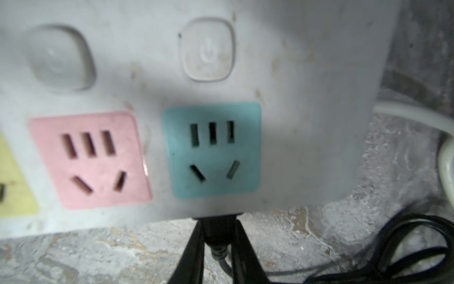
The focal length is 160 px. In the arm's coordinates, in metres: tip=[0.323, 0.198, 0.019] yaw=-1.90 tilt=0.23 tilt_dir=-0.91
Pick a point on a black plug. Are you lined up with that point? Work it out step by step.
Black plug: pixel (217, 233)
Where the gripper would land: (220, 229)
Gap right in the picture ≈ -0.003 m
Gap up in the picture ≈ 0.013 m (as if seen from straight overhead; perspective puts the point's pixel below the landing spot)
Picture right, in the arm's axes = (cos(yaw), sin(yaw)) = (cos(-1.90), sin(-1.90)) = (-0.323, -0.946)
Picture up, in the arm's axes = (-sin(yaw), cos(yaw)) = (0.946, -0.323)
Move = gap right × picture right + gap up × picture up = -0.003 × (-0.323, -0.946) + 0.013 × (0.946, -0.323) = (0.013, -0.001) m
Target = tip + move = (0.323, 0.198) + (0.013, -0.001) = (0.336, 0.197) m
Distance to move = √(0.013² + (-0.001)²) = 0.013 m
Lined up (within 0.02 m)? 0.013 < 0.02, so yes
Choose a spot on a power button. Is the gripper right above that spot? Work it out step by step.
Power button: pixel (206, 48)
Where the gripper would land: (220, 229)
Gap right in the picture ≈ -0.008 m
Gap up in the picture ≈ 0.087 m
Picture right, in the arm's axes = (cos(yaw), sin(yaw)) = (cos(-1.90), sin(-1.90)) = (-0.323, -0.946)
Picture up, in the arm's axes = (-sin(yaw), cos(yaw)) = (0.946, -0.323)
Move = gap right × picture right + gap up × picture up = -0.008 × (-0.323, -0.946) + 0.087 × (0.946, -0.323) = (0.085, -0.021) m
Target = tip + move = (0.323, 0.198) + (0.085, -0.021) = (0.408, 0.177) m
Distance to move = √(0.085² + (-0.021)²) = 0.088 m
Lined up (within 0.02 m)? 0.088 ≥ 0.02, so no
